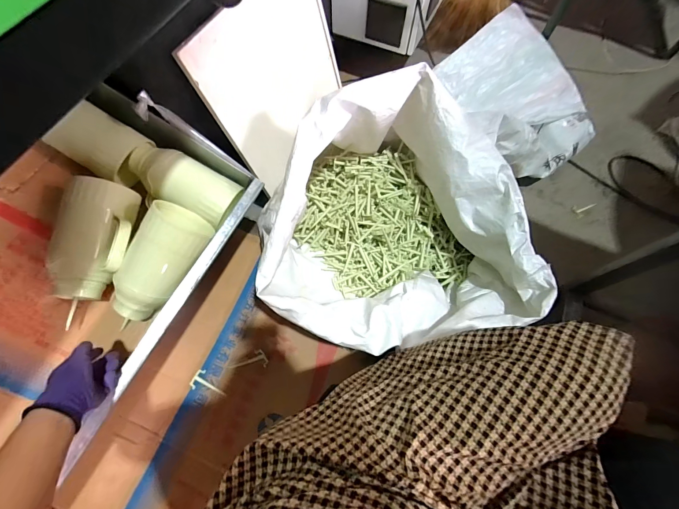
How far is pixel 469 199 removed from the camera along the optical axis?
0.744m

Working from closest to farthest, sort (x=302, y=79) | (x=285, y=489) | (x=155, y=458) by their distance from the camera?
1. (x=285, y=489)
2. (x=155, y=458)
3. (x=302, y=79)

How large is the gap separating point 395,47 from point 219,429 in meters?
1.385

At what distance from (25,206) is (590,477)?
1158mm

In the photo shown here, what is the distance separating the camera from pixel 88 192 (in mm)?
633

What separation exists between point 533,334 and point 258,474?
40.1cm

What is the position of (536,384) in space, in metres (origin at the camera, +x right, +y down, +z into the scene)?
(0.236, 0.156, 0.370)

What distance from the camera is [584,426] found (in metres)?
0.362

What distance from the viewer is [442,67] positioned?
121.3cm

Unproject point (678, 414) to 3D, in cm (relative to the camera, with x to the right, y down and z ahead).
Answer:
(60.9, 28.7, 55.4)

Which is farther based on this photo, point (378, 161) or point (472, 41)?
point (472, 41)

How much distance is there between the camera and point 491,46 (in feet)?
3.879

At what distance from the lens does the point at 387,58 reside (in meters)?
1.218

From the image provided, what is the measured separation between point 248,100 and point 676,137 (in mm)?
1704

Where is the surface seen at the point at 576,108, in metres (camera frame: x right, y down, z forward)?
(0.839, -0.516, 1.092)

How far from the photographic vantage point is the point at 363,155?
915mm

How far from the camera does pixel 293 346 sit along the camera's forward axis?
32.86 inches

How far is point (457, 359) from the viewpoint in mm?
481

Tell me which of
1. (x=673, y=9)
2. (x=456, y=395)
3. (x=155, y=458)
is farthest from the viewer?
(x=673, y=9)

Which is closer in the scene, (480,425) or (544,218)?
(480,425)

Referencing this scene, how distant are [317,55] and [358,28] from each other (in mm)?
271

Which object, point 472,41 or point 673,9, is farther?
point 673,9

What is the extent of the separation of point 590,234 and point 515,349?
1068 millimetres
